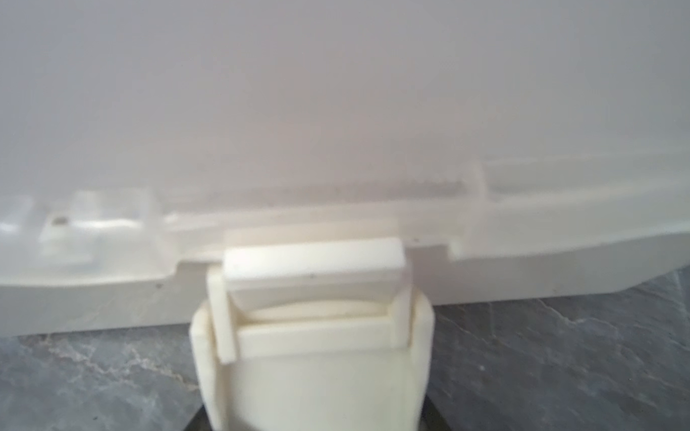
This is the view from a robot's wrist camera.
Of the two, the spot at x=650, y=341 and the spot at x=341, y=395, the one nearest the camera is the spot at x=341, y=395.
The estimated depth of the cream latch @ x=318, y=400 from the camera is 0.07 m.
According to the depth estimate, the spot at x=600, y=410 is 0.12 m from the camera.
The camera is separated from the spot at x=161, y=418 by 0.10 m.
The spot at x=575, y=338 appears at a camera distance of 0.13 m.
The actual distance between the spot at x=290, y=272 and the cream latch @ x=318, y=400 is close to 0.03 m.
